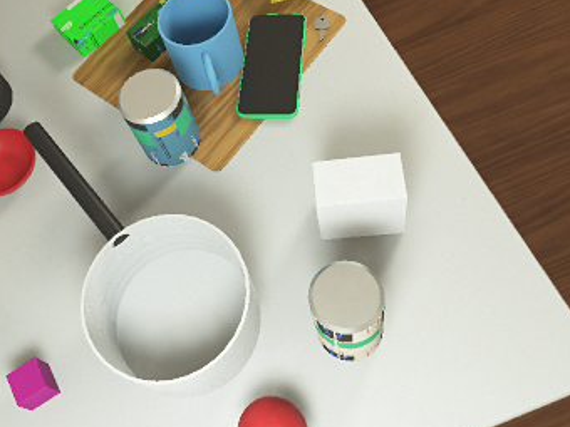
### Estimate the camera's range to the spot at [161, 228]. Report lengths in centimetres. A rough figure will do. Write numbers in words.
seventy centimetres

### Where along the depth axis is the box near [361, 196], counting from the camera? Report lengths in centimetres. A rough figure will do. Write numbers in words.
sixty-six centimetres

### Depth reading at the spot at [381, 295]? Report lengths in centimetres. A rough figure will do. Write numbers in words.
fifty-nine centimetres

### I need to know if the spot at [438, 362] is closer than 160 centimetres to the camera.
yes

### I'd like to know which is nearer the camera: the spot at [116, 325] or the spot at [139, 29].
the spot at [116, 325]

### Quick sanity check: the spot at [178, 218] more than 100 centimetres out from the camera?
no

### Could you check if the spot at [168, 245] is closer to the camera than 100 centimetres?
yes

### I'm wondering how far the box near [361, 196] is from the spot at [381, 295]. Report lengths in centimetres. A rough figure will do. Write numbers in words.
eleven centimetres

